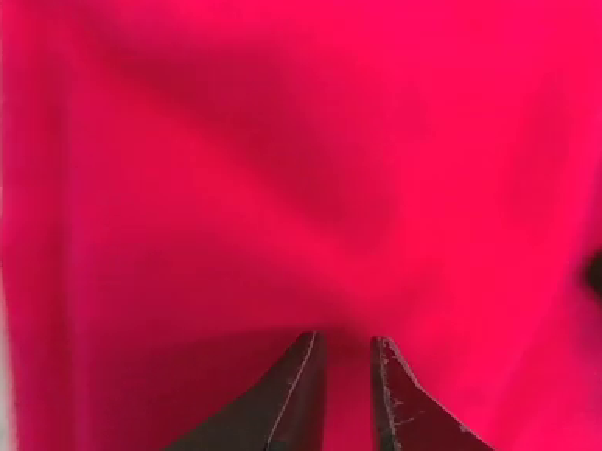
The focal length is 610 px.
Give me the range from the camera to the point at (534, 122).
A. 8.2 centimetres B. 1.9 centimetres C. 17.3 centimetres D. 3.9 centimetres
C. 17.3 centimetres
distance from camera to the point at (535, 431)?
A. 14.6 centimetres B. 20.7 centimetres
B. 20.7 centimetres
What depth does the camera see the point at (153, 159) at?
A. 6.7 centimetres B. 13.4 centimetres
B. 13.4 centimetres
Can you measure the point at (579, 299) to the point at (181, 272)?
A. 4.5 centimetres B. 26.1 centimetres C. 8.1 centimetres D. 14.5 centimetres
D. 14.5 centimetres
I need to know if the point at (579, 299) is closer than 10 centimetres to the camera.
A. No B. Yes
A. No
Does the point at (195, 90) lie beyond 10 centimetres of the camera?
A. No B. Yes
B. Yes
